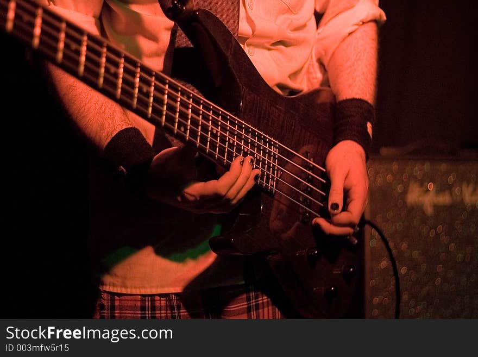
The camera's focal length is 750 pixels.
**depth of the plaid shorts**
It's 4.2 ft away.

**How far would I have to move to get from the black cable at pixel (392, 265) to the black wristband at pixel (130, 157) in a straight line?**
Roughly 2.3 ft.

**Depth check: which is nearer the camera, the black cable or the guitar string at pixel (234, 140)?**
The guitar string is in front.

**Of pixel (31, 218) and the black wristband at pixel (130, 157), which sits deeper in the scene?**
Pixel (31, 218) is farther.

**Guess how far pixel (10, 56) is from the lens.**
Roughly 5.0 ft.

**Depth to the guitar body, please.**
Approximately 4.2 ft.

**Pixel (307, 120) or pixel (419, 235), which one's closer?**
I'd say pixel (307, 120).

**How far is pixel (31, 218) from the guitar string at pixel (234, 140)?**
It's about 1.9 ft.

